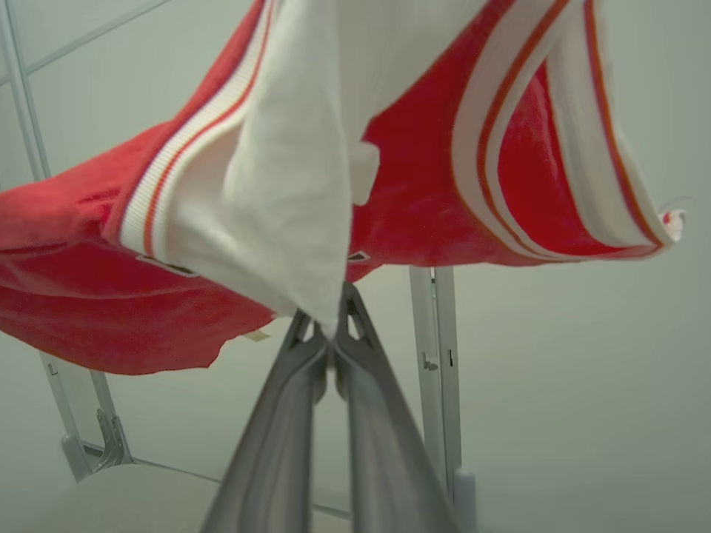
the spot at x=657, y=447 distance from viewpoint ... 51 cm.
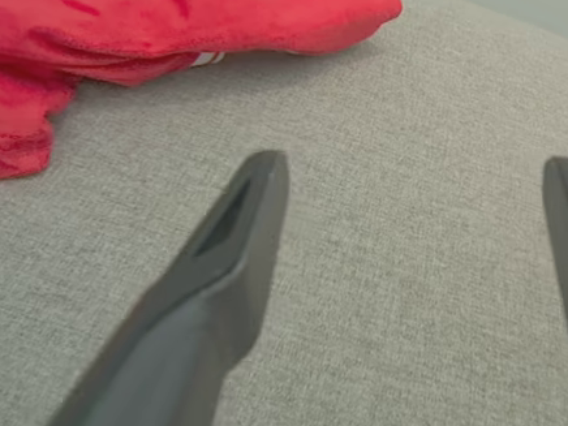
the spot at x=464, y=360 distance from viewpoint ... 22 cm.
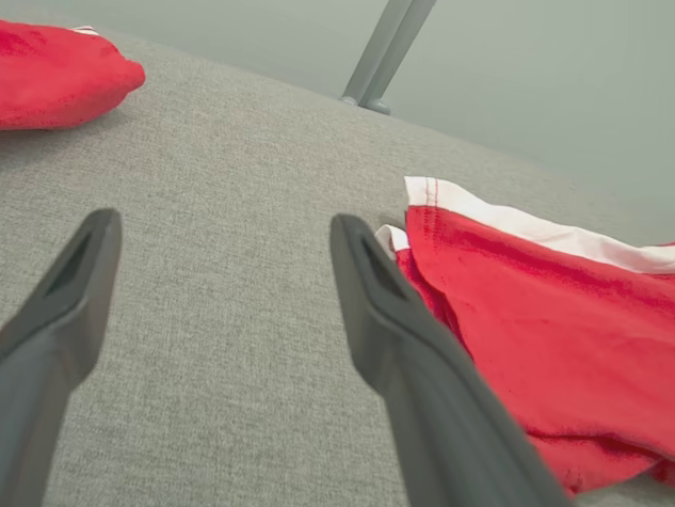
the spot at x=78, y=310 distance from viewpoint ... 7 cm.
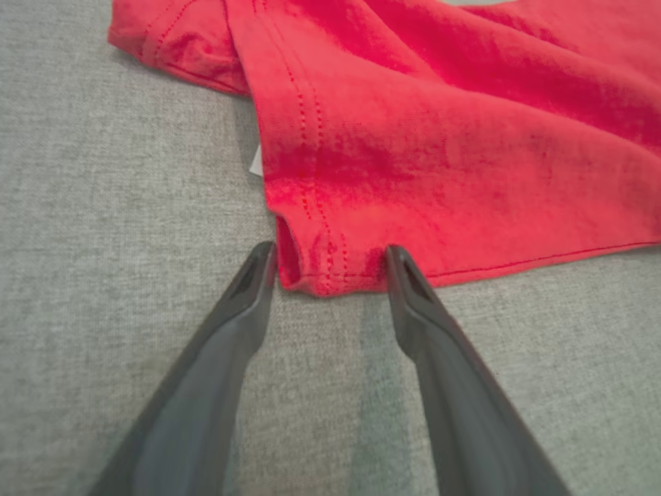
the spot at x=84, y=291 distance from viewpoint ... 8 cm.
